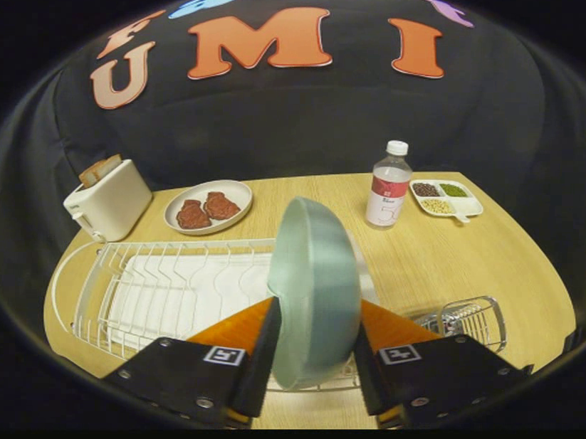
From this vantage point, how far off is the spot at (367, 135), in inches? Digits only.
22.9
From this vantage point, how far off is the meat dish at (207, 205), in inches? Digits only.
19.2
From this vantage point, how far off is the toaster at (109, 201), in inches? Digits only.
15.1
